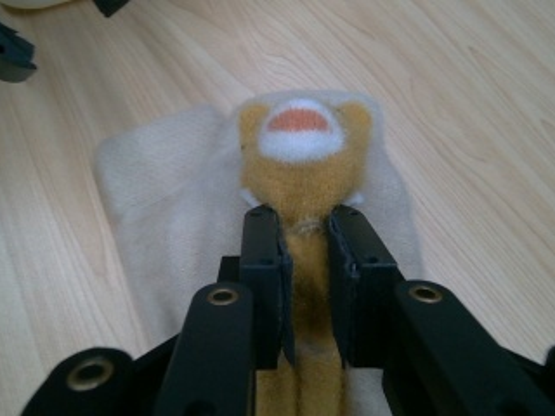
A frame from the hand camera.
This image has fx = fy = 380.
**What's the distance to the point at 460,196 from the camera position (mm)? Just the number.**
231

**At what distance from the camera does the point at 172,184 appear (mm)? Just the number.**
199

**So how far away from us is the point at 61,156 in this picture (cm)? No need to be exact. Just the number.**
22

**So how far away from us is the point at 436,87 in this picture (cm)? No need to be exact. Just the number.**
27

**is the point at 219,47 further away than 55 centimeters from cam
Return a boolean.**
False

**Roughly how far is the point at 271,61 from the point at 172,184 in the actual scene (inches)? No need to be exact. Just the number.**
5

